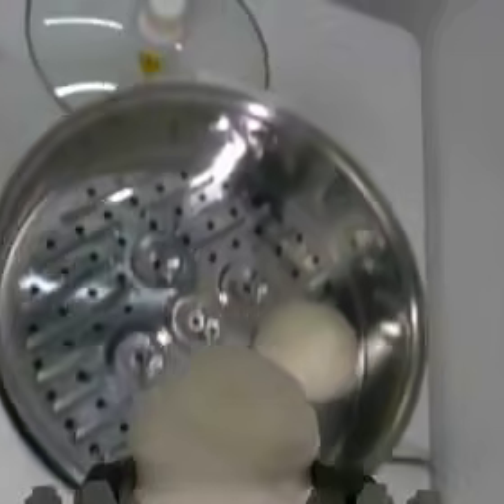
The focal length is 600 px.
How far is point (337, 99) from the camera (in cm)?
76.1
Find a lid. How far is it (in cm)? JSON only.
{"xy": [108, 44], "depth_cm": 67.4}
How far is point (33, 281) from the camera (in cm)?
40.9
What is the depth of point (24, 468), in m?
0.52
